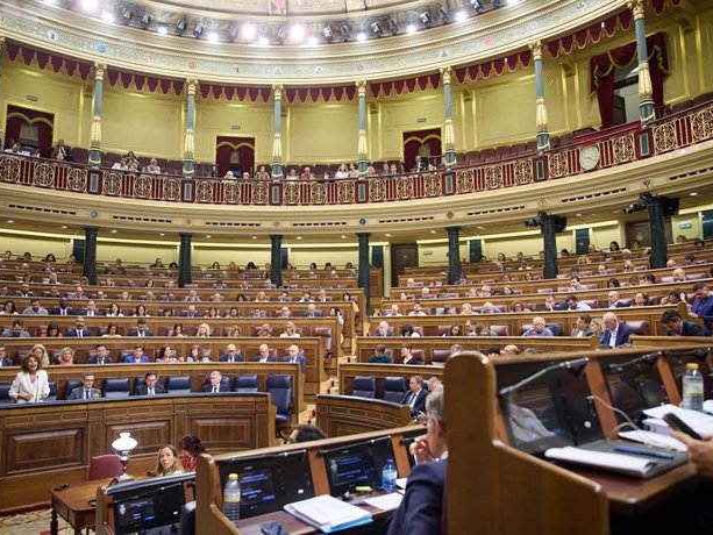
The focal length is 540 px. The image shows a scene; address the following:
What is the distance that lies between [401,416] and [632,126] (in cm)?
897

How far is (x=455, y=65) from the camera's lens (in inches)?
547

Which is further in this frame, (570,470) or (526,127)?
(526,127)

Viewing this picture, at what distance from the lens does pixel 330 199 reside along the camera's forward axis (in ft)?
46.8

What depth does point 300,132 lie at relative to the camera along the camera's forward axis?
1711cm

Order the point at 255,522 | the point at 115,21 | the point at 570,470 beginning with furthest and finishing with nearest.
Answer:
1. the point at 115,21
2. the point at 255,522
3. the point at 570,470

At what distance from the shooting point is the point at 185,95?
15.9 m

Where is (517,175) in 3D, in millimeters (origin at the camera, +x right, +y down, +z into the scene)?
(3712, -2142, 12521)

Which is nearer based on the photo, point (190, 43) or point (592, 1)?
point (592, 1)

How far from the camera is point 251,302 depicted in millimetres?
10953

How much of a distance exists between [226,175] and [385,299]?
5.94 metres

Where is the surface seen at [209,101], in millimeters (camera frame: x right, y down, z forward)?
(-4598, -5195, 16677)

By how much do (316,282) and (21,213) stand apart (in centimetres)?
708

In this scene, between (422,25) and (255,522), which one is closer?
(255,522)

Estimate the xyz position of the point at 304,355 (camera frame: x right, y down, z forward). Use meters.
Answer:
(-0.82, 1.38, 8.39)

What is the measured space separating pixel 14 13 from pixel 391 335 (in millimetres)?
11604

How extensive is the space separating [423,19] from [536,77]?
3.36 metres

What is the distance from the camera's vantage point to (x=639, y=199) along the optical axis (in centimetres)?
1058

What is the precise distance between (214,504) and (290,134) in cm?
1582

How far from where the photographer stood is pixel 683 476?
1.26m

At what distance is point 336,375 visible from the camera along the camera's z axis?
30.6 ft

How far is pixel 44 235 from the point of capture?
14.8 metres

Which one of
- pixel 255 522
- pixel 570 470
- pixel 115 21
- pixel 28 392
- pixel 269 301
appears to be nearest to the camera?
pixel 570 470
